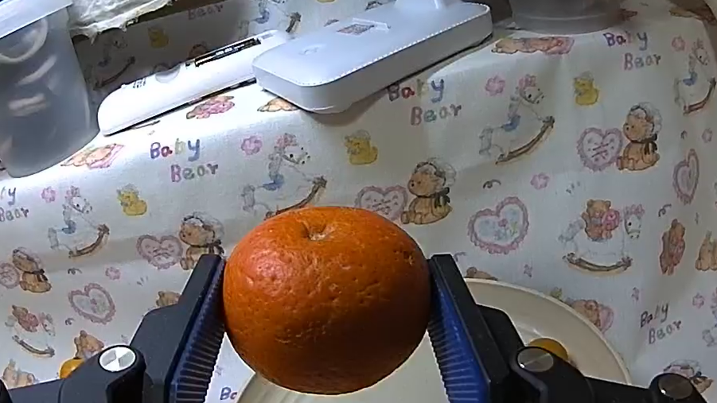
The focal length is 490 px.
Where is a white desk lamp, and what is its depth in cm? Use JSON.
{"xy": [324, 71], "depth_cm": 23.5}
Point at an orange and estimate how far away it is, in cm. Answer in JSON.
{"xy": [328, 296], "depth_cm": 9.2}
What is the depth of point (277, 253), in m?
0.10
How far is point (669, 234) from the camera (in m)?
0.23
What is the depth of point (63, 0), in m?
0.27
